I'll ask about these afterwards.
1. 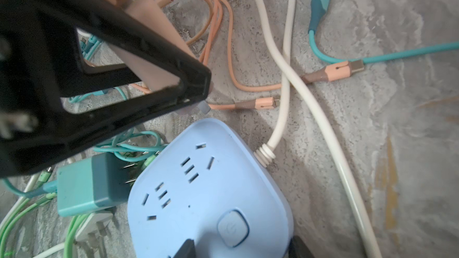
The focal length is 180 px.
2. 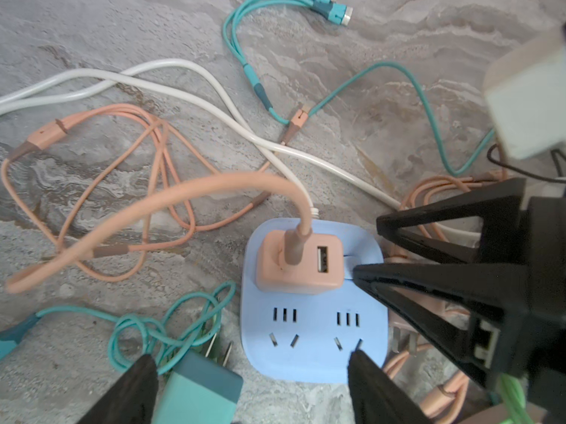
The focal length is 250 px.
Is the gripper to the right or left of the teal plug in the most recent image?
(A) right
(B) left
A
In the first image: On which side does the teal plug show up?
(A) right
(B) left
B
